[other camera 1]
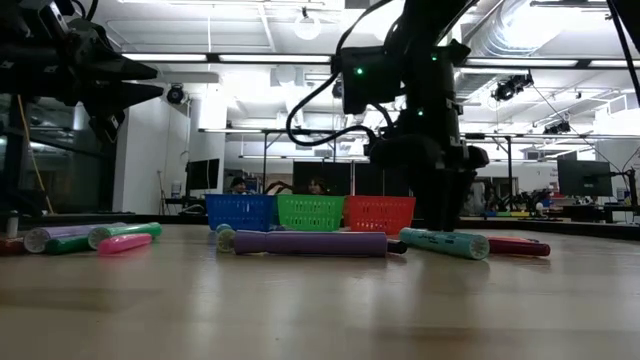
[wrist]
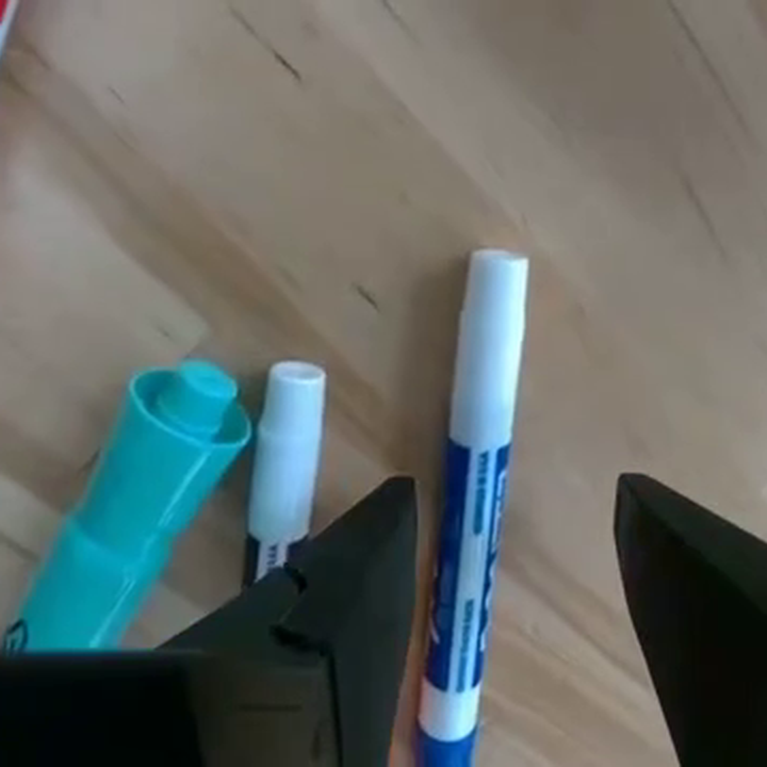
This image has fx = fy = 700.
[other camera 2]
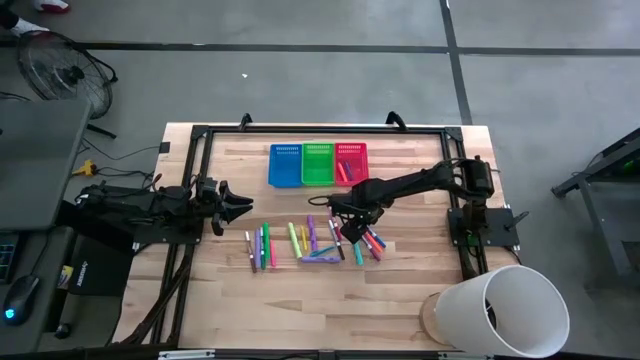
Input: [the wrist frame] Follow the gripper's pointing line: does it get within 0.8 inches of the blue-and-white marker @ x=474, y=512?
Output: yep
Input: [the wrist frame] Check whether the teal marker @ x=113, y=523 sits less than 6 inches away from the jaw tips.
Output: yep
